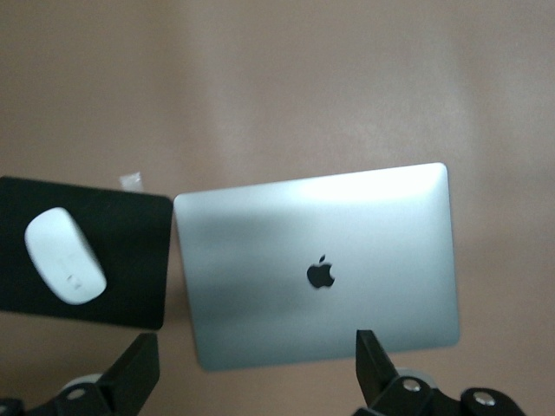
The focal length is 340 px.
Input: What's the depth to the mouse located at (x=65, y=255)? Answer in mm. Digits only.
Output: 368
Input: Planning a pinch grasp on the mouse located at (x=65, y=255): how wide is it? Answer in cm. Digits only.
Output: 6
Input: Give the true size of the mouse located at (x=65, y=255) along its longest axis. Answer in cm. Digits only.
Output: 11
